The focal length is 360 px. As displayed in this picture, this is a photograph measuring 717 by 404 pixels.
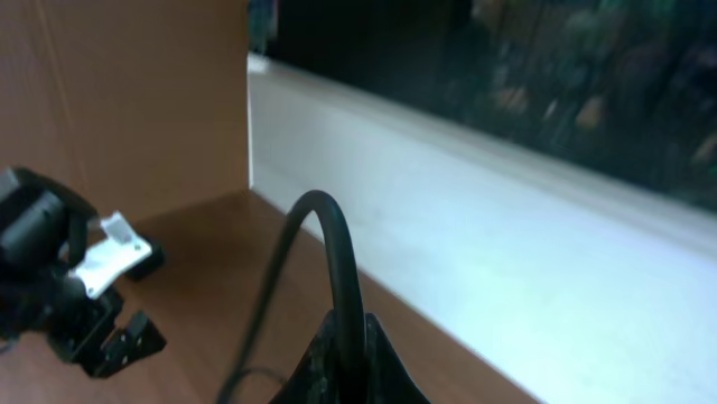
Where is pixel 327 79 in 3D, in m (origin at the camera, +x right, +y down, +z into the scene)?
(-0.069, -0.300, 0.901)

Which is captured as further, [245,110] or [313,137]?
[245,110]

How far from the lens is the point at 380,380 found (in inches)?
2.38

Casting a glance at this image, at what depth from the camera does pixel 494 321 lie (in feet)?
2.139

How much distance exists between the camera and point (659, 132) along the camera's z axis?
469 mm

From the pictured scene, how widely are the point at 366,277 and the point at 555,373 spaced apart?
0.413m

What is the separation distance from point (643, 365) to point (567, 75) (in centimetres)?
42.3

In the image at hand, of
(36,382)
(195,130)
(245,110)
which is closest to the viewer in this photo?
(36,382)

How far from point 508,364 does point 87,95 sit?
98.5cm

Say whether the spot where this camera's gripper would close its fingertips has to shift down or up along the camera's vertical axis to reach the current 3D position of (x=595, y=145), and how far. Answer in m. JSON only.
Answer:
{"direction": "up", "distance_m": 0.115}

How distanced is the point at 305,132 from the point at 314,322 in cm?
43.9

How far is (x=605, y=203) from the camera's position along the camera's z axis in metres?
0.484

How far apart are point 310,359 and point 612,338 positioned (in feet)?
1.997

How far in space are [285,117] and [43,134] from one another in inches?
19.64

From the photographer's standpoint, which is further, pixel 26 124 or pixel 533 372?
pixel 26 124

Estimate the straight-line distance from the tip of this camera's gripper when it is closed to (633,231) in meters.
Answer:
0.515

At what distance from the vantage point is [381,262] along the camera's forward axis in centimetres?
82.5

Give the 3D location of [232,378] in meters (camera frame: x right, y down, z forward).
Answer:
(-0.205, 0.296, 0.602)

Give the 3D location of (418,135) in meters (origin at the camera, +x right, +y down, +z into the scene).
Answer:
(0.113, -0.117, 0.658)

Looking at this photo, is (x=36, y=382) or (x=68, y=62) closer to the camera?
(x=36, y=382)

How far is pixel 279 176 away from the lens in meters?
1.026

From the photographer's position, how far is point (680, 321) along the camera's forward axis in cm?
45.4

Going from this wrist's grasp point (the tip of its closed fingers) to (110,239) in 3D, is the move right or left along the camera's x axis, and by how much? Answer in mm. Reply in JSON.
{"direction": "left", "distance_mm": 276}

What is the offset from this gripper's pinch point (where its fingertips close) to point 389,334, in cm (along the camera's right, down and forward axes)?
(6.7, 23.1, 62.4)

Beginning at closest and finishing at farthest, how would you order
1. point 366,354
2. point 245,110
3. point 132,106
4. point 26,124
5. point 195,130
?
point 366,354 < point 26,124 < point 132,106 < point 195,130 < point 245,110

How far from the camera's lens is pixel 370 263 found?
0.852 metres

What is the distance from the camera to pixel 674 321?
458 mm
